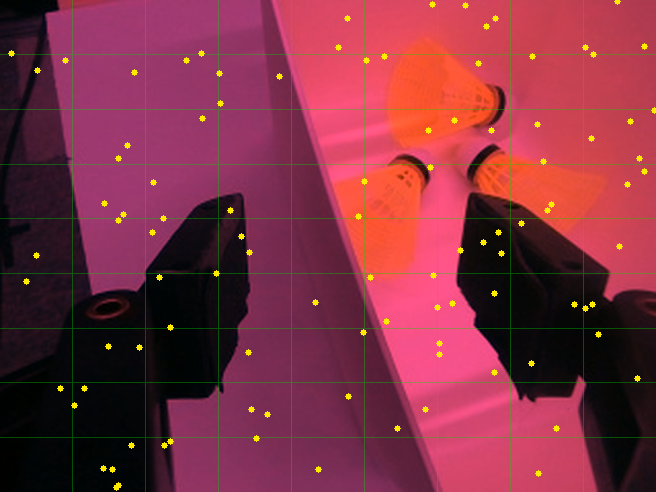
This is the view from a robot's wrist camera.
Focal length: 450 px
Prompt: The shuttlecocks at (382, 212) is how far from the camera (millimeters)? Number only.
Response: 245

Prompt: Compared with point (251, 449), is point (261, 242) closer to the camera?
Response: No

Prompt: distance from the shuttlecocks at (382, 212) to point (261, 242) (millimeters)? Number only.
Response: 80

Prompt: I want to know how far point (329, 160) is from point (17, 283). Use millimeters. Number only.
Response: 873

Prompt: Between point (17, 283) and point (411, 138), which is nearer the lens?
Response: point (411, 138)

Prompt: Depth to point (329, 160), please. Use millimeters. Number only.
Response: 296

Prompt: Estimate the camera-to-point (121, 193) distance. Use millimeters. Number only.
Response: 280

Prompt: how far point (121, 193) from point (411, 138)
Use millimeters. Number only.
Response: 187

